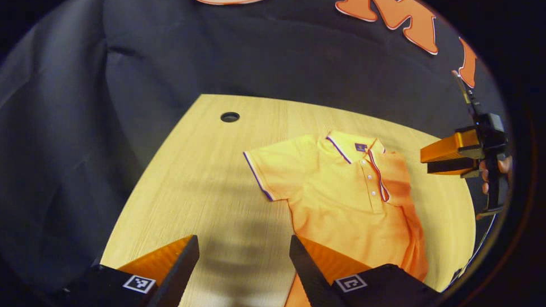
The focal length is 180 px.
[request] Compared to point (x=175, y=235), how much farther from the lens is point (x=108, y=221)?
A) 10.5 inches
B) 6.8 inches
[reply] B)
[request] what is distance of point (x=285, y=47) to the camera
A) 25.0 inches
B) 15.8 inches
[reply] B)
[request] Give the depth of point (x=298, y=165) relative to the camera.
A) 15.2 inches
B) 7.7 inches
C) 2.0 inches
D) 3.9 inches
[reply] A)
[request] What is the distance between the camera and point (x=121, y=159)?
A) 26.3 inches
B) 18.7 inches
[reply] B)
